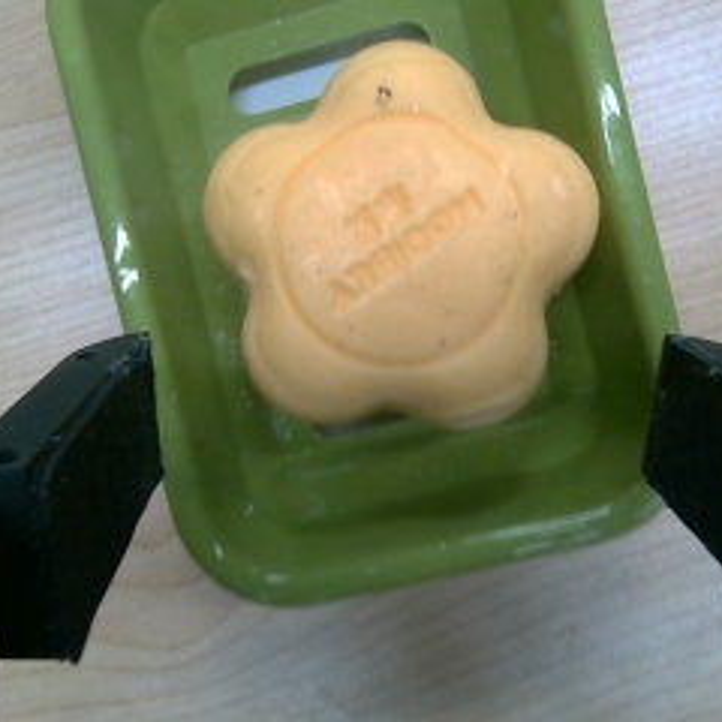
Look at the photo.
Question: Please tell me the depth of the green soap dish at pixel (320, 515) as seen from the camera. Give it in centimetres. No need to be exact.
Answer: The camera is 13cm from the green soap dish at pixel (320, 515).

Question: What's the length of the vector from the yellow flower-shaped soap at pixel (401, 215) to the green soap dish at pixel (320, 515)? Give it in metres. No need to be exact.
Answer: It comes to 0.06m.

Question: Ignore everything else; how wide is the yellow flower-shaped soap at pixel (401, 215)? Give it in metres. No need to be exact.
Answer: Just about 0.05m.

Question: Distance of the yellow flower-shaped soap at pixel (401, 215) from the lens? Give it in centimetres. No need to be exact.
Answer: I'd say 10cm.

